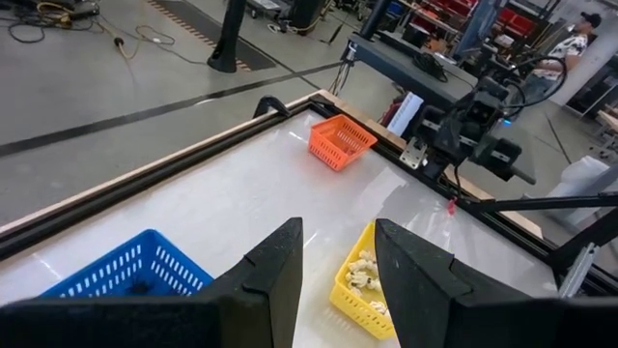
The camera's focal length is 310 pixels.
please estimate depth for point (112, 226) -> 39.5 centimetres
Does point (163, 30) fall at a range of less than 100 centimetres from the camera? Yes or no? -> no
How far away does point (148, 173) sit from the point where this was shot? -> 46.8 centimetres
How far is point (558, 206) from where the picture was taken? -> 67.9 centimetres
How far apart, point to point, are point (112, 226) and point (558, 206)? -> 84.4 centimetres
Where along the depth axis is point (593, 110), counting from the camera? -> 492.8 centimetres
